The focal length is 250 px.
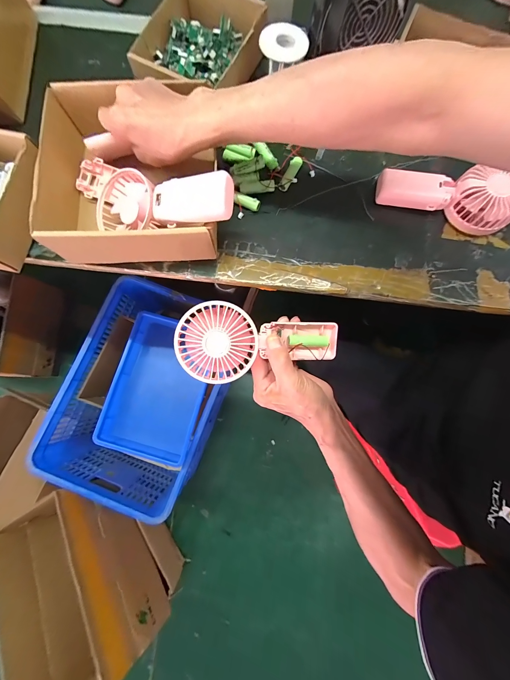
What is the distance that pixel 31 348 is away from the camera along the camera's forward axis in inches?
34.23

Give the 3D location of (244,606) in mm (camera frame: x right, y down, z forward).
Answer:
(-37, 941, 898)

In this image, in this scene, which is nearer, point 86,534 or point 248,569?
point 86,534

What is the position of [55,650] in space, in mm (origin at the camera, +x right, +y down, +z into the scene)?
(-475, 737, 603)

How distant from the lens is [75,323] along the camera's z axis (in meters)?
1.007

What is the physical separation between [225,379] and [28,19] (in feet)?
2.061

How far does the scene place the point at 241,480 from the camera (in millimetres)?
943

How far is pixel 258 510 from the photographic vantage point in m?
0.918

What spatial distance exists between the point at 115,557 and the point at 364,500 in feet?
2.431

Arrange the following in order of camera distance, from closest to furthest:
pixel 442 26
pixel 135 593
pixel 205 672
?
pixel 442 26 → pixel 135 593 → pixel 205 672

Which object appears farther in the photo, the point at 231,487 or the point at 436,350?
the point at 231,487

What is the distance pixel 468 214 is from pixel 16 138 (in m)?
0.585

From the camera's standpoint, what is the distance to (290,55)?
13.16 inches

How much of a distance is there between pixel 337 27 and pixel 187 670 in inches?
62.77

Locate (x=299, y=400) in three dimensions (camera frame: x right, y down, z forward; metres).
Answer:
(0.048, 0.065, 0.273)

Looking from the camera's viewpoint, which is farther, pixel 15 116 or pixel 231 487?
pixel 231 487

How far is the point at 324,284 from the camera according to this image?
0.345 meters

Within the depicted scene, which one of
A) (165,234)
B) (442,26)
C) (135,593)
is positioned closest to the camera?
(165,234)

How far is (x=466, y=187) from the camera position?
12.80 inches

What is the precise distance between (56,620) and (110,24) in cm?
126.3

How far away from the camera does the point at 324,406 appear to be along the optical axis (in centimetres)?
28.2

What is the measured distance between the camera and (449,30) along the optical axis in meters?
0.353

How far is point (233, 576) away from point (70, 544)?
588mm
